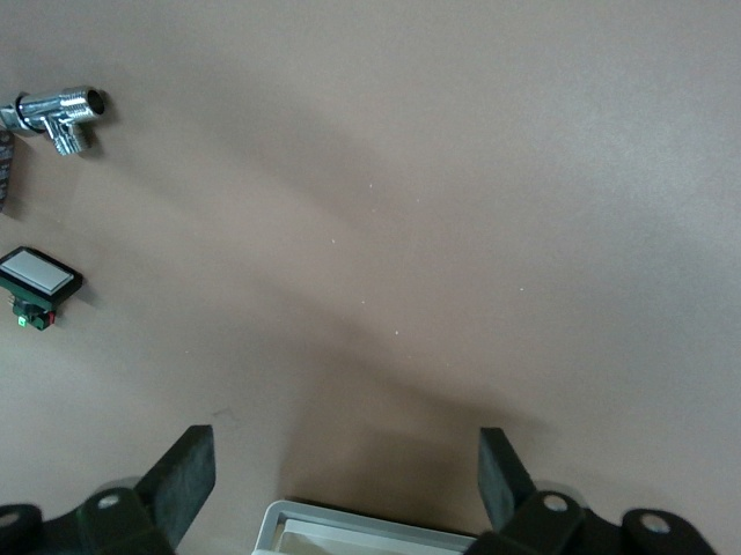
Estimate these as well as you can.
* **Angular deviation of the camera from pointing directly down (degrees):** 28
